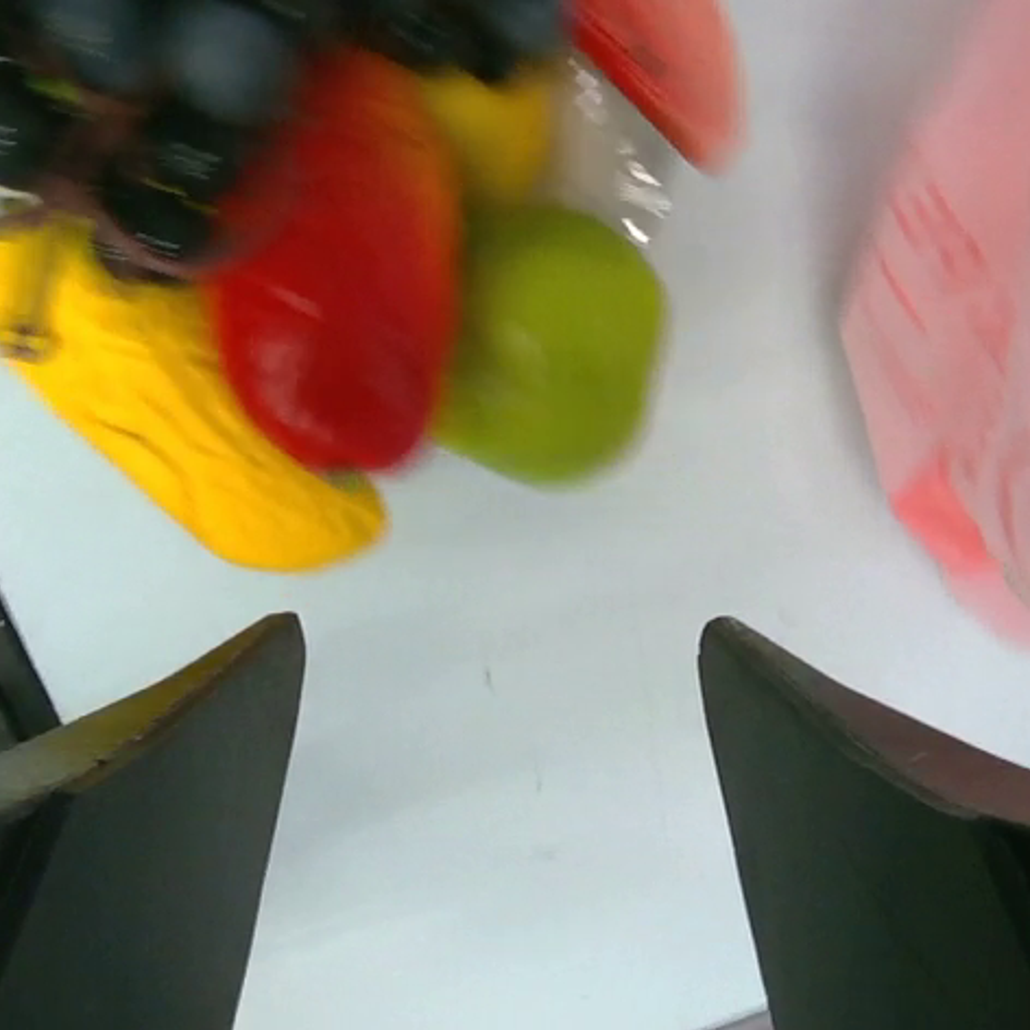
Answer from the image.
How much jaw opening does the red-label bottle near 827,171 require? can't see any red-label bottle
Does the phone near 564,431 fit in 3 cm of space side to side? not in this picture
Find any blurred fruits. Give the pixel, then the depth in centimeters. 334,262, 18.2 cm
